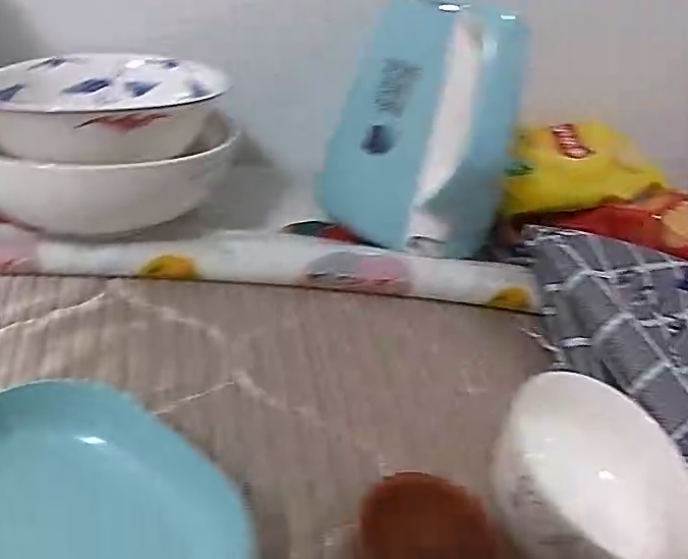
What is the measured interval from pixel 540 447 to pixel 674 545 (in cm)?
9.1

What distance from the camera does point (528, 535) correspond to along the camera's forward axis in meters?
0.265

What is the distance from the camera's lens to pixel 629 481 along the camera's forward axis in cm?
31.9

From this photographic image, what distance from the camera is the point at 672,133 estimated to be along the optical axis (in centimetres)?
66.5

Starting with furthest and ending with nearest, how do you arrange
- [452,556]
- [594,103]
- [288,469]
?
[594,103]
[288,469]
[452,556]

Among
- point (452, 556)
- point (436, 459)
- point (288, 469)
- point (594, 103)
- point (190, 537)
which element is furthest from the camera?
point (594, 103)

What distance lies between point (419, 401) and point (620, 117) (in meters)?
0.463

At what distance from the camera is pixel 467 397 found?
1.269ft

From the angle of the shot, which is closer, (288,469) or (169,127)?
(288,469)

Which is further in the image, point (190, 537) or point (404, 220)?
point (404, 220)

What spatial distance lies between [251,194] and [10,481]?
1.103 feet

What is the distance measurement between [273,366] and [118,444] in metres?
0.120

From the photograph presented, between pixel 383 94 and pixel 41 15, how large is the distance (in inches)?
11.16

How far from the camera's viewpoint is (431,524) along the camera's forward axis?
0.282 meters

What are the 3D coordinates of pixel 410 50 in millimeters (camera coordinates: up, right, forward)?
(167, 52, 430)

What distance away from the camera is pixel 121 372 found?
0.325 meters

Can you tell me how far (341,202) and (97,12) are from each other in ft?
0.848

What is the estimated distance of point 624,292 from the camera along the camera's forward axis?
455mm

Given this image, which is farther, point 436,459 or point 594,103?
point 594,103

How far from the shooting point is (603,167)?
0.546 meters

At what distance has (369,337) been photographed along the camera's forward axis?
1.336ft

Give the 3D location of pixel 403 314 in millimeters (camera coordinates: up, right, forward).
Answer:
(-23, 41, 439)

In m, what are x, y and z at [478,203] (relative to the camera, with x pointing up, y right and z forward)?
(0.062, 0.104, 0.476)
